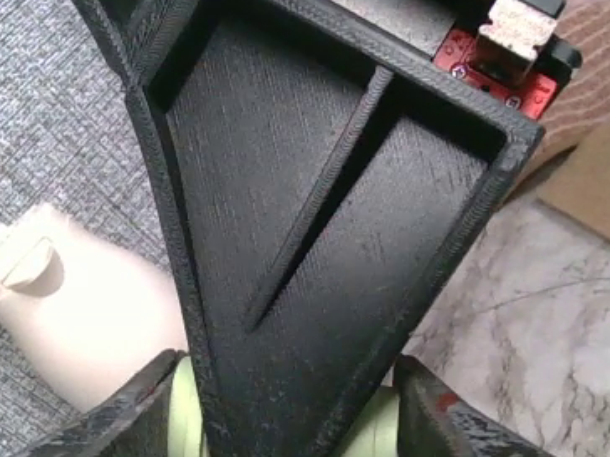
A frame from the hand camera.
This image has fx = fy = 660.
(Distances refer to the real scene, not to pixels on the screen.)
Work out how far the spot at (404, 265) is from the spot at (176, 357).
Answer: around 5.5cm
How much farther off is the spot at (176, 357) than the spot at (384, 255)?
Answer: around 2.7cm
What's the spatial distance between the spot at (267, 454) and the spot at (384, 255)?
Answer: around 3.9cm
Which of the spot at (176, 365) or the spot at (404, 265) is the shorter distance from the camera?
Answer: the spot at (404, 265)
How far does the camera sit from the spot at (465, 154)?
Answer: around 10.5cm
